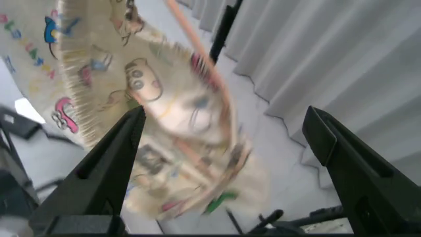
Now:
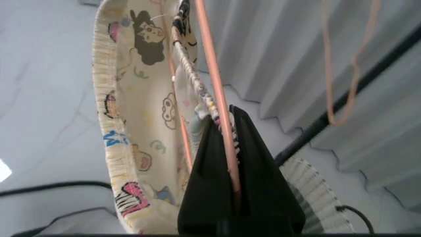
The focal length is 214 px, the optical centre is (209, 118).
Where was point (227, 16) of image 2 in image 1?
[307, 55]
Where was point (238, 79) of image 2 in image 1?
[293, 116]
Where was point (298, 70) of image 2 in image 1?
[362, 132]
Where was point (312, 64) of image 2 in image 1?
[381, 132]
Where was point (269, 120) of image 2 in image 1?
[309, 168]
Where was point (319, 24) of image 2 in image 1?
[405, 95]
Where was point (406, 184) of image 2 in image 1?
out of view
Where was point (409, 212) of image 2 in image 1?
out of view
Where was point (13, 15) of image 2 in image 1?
out of view
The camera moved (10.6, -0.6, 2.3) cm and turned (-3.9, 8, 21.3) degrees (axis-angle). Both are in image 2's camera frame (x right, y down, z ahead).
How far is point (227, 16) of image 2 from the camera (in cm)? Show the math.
Same point in image 1: (307, 55)
Lens distortion: small
With the camera's turn undone = (307, 55) rotated by (3.9, -8, -21.3) degrees = (245, 17)
Parallax in x = 245 - 227 = 18 px
Pixels from centre = 245 - 209 = 36 px
Depth = (focal length * move right - pixels from centre * move ahead) / parallax = (214 * 10.6 - 36 * 2.3) / 18 = (2268.4 - 82.8) / 18 = 2185.6 / 18 = 121.4 cm
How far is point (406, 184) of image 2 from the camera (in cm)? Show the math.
Same point in image 1: out of view, so can't triangulate
Depth ≈ 127.4 cm
